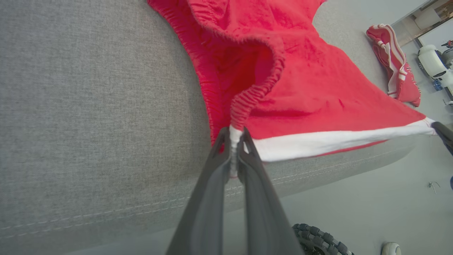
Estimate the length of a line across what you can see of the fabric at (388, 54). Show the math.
True size ≈ 18.4 cm
Edge pixels: (377, 25), (407, 102)
Size in the image = √((407 − 377)² + (102 − 25)²) = 83 px
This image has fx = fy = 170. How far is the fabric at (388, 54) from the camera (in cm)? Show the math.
Depth = focal length × true size ÷ size in the image = 170 × 18.4 ÷ 83 = 37.7 cm
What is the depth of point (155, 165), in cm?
13.6
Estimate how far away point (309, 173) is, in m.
0.217
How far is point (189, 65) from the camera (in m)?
0.163
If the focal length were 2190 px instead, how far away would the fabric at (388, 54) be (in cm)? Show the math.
Depth = focal length × true size ÷ size in the image = 2190 × 18.4 ÷ 83 = 485.5 cm
